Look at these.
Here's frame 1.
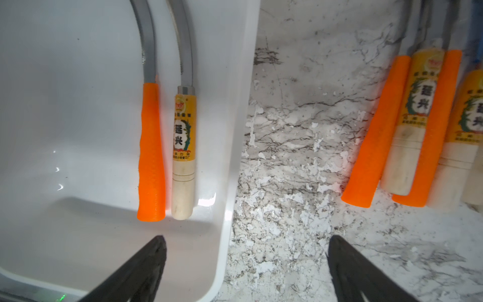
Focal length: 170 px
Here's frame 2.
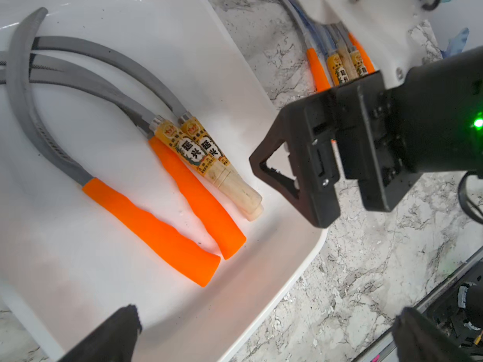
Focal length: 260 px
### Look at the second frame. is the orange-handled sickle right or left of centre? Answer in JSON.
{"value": "right"}

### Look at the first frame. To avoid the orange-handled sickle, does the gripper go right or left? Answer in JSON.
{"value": "left"}

